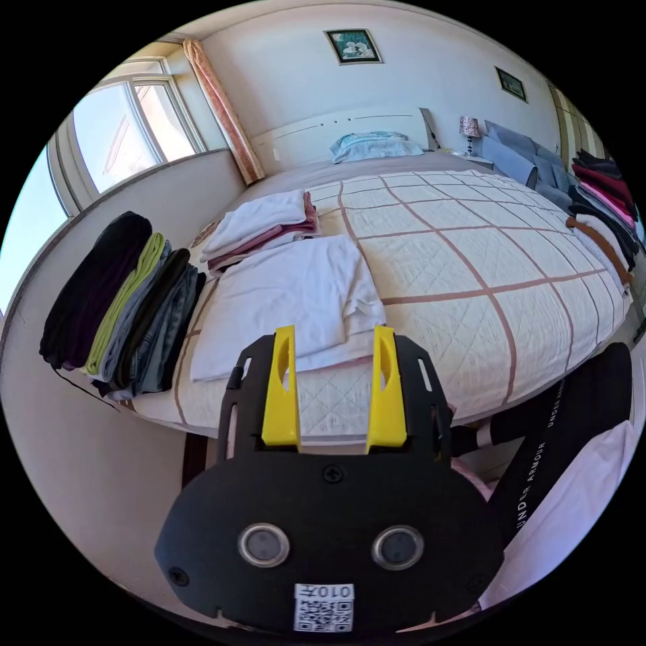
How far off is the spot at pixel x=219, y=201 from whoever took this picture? 116 cm
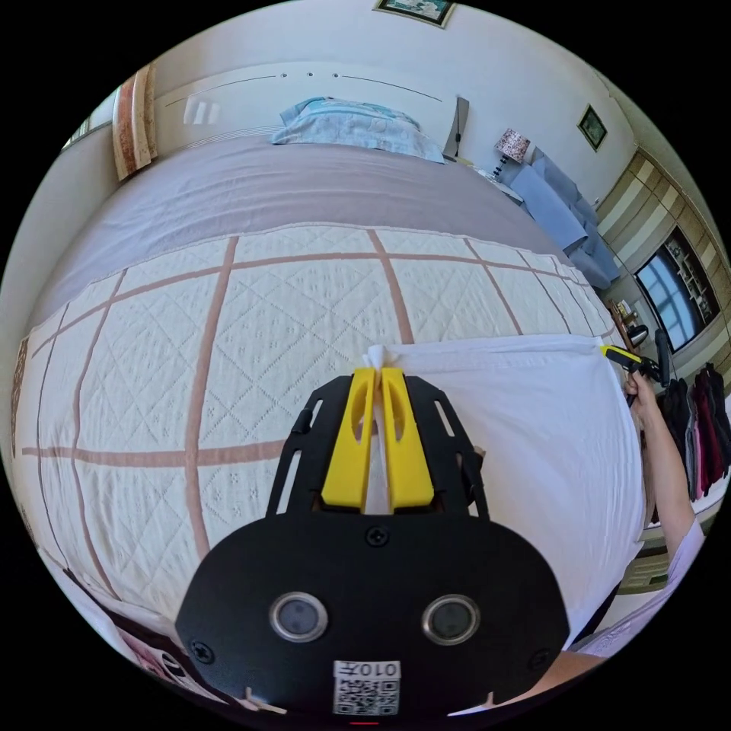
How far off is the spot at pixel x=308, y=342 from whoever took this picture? 18 cm
